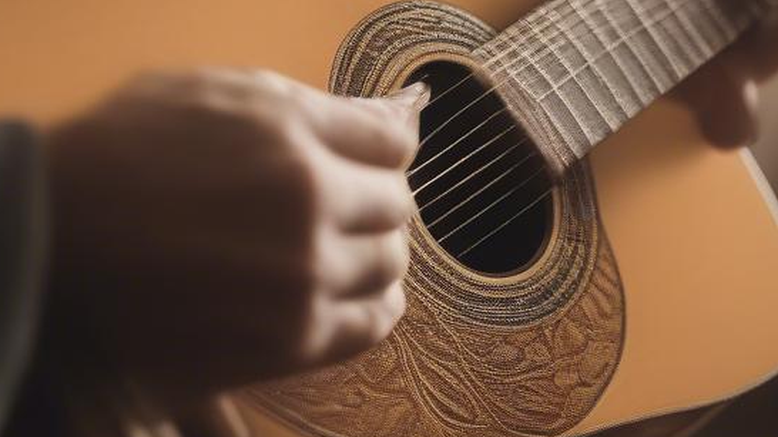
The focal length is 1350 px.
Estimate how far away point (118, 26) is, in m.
0.484
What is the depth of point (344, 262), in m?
0.433
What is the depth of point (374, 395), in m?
0.505
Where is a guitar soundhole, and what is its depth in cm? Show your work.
Pixel: (478, 175)
Edge pixels: (438, 60), (512, 272)
Apparent size = sqrt((512 - 438)**2 + (272 - 60)**2) = 225 px
Real size ~ 9.8 cm
Distance from the camera = focal length * real size / apparent size = 1350 * 9.8 / 225 = 58.8 cm
